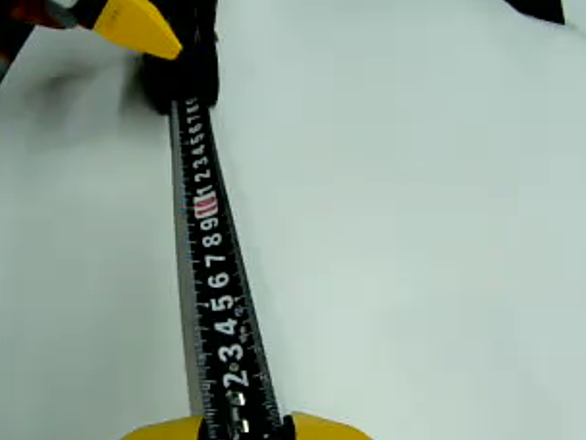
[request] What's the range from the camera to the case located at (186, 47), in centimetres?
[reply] The camera is 20.9 cm from the case located at (186, 47).
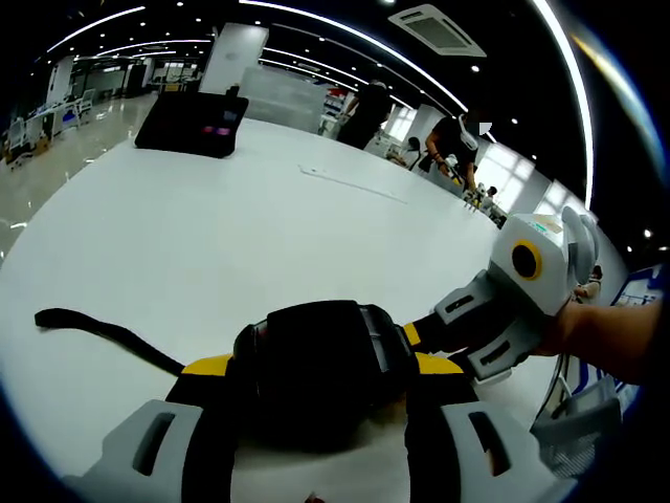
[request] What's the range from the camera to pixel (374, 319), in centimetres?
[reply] The camera is 8.7 cm from pixel (374, 319).
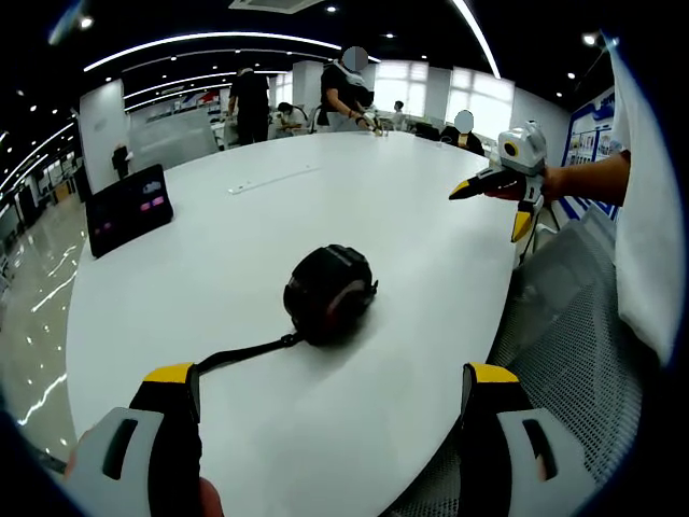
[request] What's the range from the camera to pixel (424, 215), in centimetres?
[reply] The camera is 46.1 cm from pixel (424, 215).
